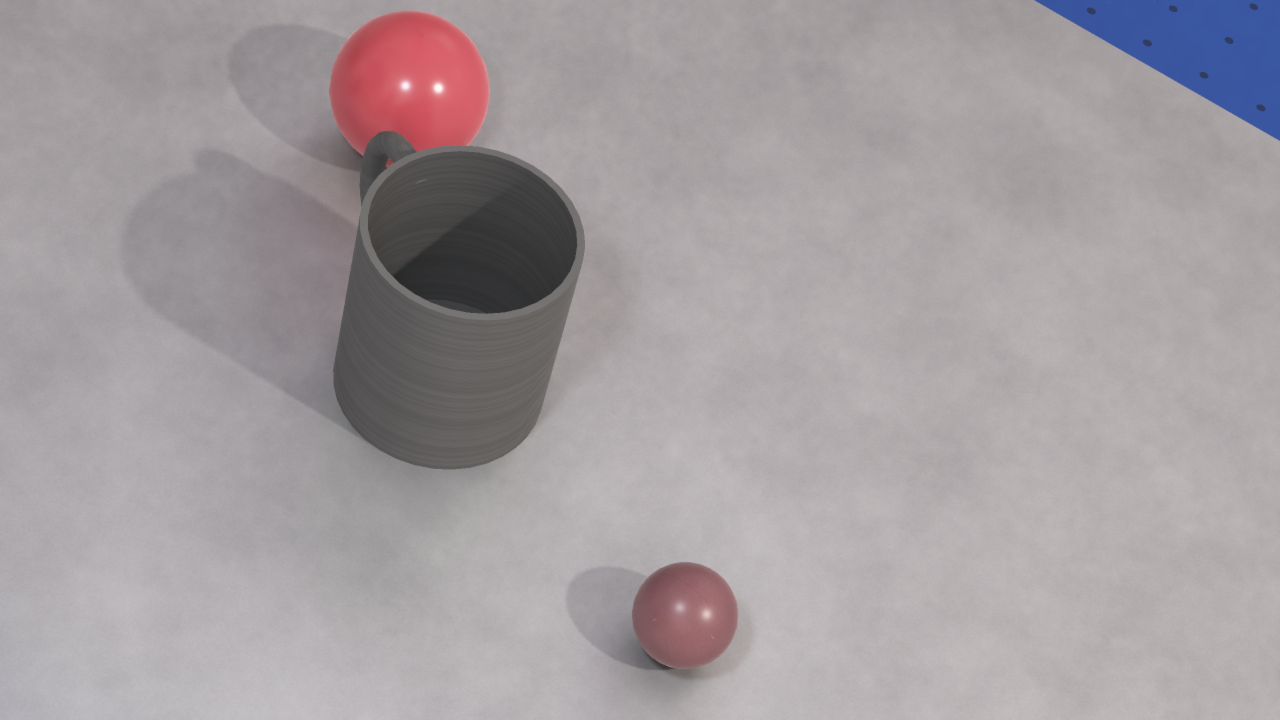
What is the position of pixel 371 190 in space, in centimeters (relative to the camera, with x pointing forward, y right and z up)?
(99.5, -10.0, 6.3)

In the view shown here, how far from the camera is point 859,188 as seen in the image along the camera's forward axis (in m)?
1.177

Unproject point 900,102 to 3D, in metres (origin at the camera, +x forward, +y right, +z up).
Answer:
(1.215, 0.119, 0.117)

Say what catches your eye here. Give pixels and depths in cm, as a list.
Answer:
- mug [464,261]: 106.8 cm

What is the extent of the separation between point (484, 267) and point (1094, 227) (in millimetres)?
293

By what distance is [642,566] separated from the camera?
40.62 inches

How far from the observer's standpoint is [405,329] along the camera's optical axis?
98.1cm

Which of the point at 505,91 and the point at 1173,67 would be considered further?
the point at 1173,67

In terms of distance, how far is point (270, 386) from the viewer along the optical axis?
1049mm

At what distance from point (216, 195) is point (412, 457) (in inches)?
5.99

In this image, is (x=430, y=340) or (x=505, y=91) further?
(x=505, y=91)

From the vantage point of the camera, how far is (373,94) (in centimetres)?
108.3

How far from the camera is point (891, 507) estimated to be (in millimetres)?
1073

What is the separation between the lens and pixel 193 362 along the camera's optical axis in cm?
104.9

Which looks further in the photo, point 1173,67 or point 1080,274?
point 1173,67

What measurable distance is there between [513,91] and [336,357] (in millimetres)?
181

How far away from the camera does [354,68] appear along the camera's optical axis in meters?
1.089

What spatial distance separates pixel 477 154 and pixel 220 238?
0.134 metres
